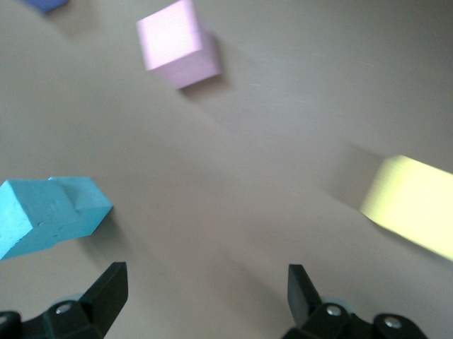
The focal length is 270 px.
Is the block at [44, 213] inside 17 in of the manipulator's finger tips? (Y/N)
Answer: Y
